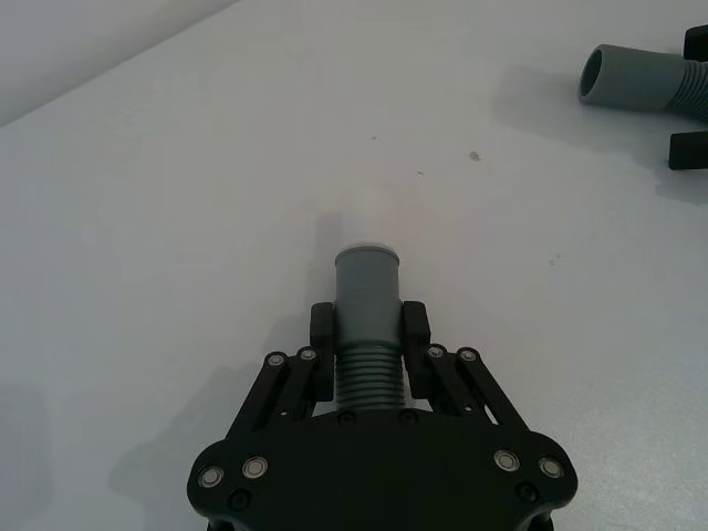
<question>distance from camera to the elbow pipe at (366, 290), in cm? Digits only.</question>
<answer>16.5</answer>
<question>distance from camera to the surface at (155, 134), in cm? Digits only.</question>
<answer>24.5</answer>
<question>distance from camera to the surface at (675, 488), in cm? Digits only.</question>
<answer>16.5</answer>
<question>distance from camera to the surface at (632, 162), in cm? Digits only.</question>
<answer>24.7</answer>
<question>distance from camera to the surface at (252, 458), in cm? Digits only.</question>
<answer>10.2</answer>
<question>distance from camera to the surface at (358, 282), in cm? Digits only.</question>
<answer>16.6</answer>
